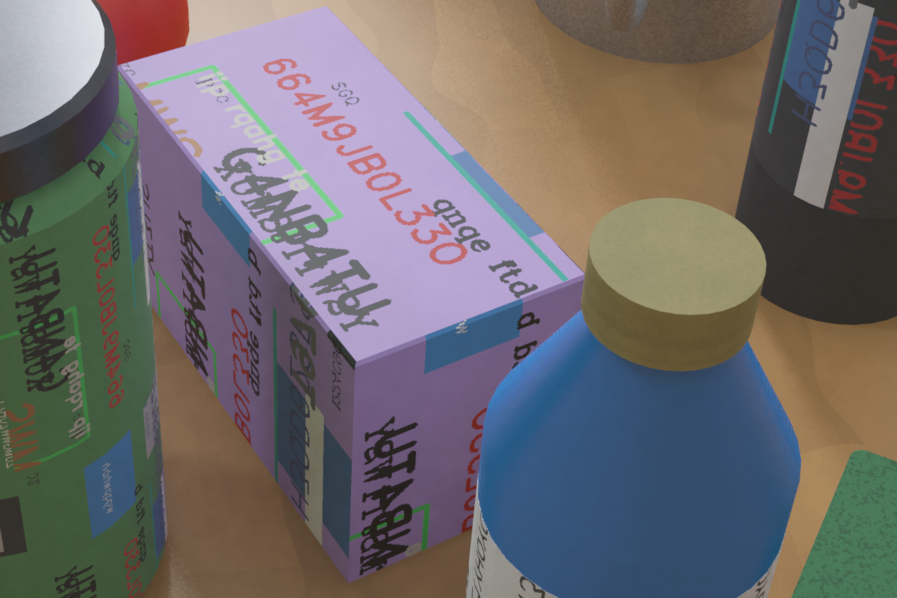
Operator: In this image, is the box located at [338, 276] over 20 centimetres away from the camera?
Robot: Yep.
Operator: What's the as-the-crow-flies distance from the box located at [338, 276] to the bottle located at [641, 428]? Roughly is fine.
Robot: Approximately 12 centimetres.
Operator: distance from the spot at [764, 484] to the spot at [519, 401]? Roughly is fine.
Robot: Approximately 5 centimetres.
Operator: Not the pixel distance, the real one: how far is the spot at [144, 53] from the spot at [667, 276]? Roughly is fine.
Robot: Approximately 28 centimetres.
